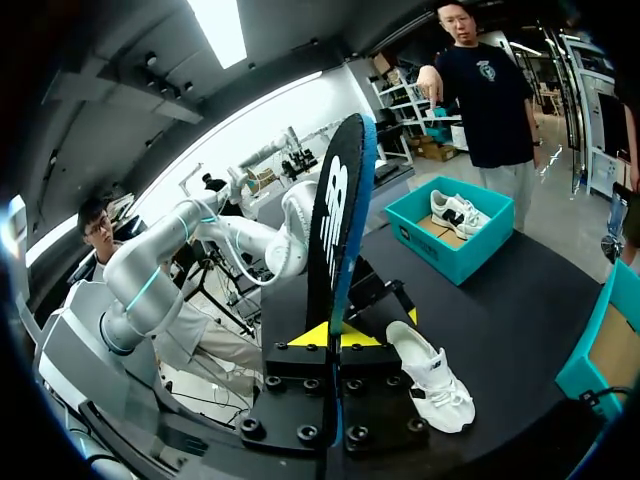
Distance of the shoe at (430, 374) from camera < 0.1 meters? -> no
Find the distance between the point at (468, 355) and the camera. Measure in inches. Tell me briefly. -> The range from the camera to the point at (468, 355) is 14 inches.
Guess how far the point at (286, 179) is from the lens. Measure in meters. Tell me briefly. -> The point at (286, 179) is at a depth of 4.17 meters.
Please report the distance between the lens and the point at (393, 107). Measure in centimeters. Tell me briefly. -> The point at (393, 107) lies at roughly 383 centimeters from the camera.
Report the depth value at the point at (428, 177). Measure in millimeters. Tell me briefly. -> In camera coordinates, the point at (428, 177) has a depth of 2816 millimeters.
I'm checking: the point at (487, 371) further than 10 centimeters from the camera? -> yes
